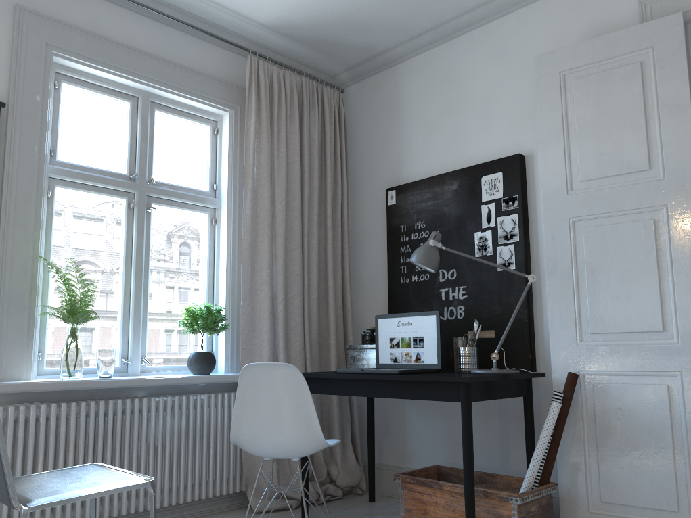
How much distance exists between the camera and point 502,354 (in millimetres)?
3144

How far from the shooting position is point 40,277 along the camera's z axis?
290 centimetres

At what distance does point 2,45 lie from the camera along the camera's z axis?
9.33 ft

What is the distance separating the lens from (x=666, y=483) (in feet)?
8.16

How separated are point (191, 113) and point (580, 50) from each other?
220 centimetres

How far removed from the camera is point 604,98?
2833 millimetres

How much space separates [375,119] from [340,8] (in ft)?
2.69

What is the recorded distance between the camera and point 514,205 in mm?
3188

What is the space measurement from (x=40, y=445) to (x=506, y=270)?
2293mm

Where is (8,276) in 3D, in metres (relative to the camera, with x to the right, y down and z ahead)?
(-1.53, 0.08, 2.72)

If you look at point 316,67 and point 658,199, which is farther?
point 316,67

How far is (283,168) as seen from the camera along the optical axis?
363cm

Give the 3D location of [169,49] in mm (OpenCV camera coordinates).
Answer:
(-1015, -1212, 3484)

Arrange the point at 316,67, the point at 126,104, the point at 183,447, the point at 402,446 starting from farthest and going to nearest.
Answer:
1. the point at 316,67
2. the point at 402,446
3. the point at 126,104
4. the point at 183,447

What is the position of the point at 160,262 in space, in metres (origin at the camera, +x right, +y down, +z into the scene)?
(-1.05, 0.02, 3.41)

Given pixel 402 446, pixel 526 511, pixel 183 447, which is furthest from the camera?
pixel 402 446

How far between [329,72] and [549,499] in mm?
3043

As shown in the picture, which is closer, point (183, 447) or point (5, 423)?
point (5, 423)

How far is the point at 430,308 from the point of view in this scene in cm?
351

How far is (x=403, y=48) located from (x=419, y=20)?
27 centimetres

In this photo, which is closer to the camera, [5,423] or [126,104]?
[5,423]

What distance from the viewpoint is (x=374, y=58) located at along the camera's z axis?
4014 millimetres

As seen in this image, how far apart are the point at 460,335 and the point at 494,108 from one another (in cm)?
129
